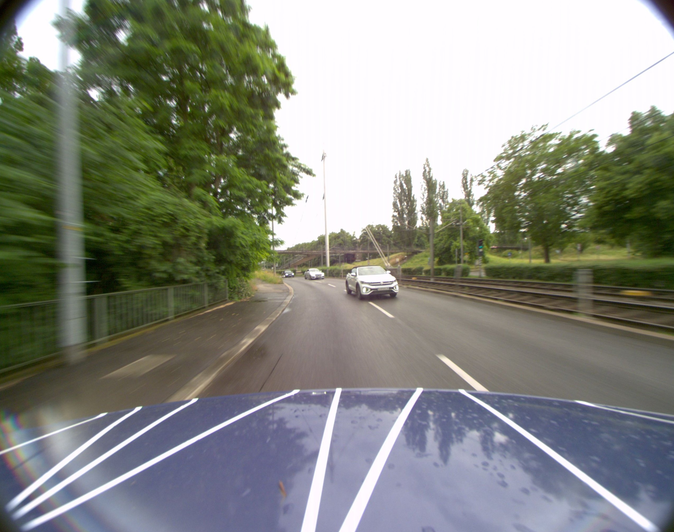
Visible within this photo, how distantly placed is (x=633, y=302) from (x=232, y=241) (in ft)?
44.7

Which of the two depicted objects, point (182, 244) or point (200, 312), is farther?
point (200, 312)

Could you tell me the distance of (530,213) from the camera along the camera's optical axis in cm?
2587

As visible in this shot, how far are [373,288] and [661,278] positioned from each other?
1141 centimetres

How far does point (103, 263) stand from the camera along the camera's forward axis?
251 inches

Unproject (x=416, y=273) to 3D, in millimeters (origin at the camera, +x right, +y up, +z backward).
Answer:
(10794, -1053, -32411)

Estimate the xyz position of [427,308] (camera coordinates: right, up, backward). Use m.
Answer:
(3.19, -1.51, -8.38)

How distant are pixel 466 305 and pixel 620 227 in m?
21.4

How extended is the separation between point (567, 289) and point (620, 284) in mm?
1808

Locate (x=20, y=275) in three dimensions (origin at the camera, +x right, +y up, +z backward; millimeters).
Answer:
(-4596, -137, -3518)

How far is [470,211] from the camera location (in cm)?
5203

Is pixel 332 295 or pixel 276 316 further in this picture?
pixel 332 295

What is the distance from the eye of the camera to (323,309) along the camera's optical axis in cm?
943

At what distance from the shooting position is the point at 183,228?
7037mm

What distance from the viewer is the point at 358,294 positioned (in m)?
11.4

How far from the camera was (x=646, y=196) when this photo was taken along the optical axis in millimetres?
17562

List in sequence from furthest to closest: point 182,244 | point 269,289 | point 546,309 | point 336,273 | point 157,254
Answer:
point 336,273 > point 269,289 > point 546,309 > point 182,244 > point 157,254

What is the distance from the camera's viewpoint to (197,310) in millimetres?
8498

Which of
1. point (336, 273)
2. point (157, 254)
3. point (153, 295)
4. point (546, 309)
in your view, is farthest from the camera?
point (336, 273)

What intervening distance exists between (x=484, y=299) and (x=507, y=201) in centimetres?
3191

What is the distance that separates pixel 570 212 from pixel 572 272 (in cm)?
1833

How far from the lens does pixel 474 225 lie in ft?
161
